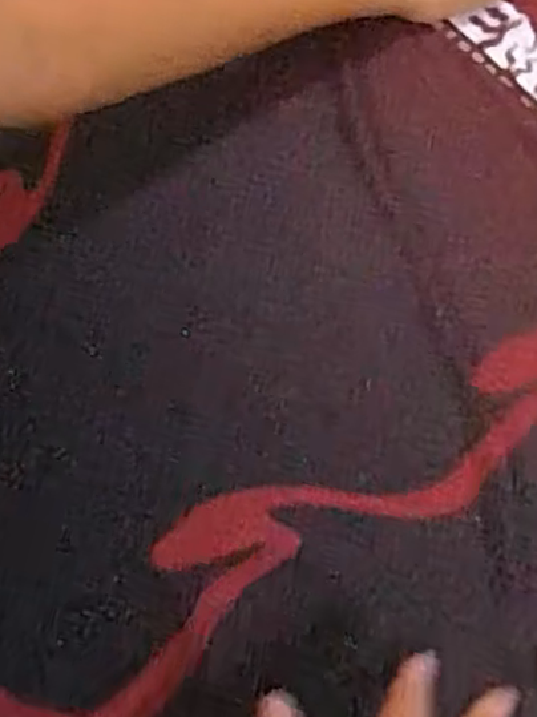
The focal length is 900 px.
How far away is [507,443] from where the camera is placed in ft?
1.53

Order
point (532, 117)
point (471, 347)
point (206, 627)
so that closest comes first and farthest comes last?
point (206, 627) < point (471, 347) < point (532, 117)

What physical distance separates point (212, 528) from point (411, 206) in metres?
0.20

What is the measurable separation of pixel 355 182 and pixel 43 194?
6.80 inches

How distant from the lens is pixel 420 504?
45.0 cm

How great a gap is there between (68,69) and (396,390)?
0.23m

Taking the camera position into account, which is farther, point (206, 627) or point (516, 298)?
point (516, 298)

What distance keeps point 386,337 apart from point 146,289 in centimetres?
12.6

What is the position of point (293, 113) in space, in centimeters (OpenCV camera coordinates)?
(1.4, -14.1, 51.0)

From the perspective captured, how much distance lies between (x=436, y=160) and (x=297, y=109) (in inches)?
3.24

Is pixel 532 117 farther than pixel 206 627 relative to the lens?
Yes

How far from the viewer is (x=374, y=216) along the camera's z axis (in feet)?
1.63

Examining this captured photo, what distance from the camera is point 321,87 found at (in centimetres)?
51.8

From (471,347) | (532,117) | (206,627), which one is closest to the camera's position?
(206,627)

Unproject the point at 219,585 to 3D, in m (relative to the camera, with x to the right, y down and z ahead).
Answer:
(-0.024, 0.097, 0.421)

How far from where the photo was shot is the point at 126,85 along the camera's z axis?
0.41m

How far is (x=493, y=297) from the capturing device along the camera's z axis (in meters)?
0.48

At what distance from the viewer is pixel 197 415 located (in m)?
0.47

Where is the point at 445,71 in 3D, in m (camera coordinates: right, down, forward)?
(0.104, -0.170, 0.531)

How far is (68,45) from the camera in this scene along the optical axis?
0.38 metres

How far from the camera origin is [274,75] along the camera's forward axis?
1.703 feet

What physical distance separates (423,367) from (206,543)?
140 mm
